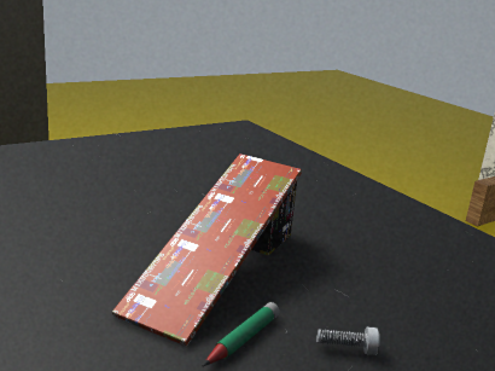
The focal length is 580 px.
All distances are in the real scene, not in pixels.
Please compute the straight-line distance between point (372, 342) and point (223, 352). 4.9 inches
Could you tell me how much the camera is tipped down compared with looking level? 22 degrees
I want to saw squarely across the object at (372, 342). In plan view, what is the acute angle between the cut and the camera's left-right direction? 88 degrees
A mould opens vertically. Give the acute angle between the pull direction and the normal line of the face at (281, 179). 22 degrees
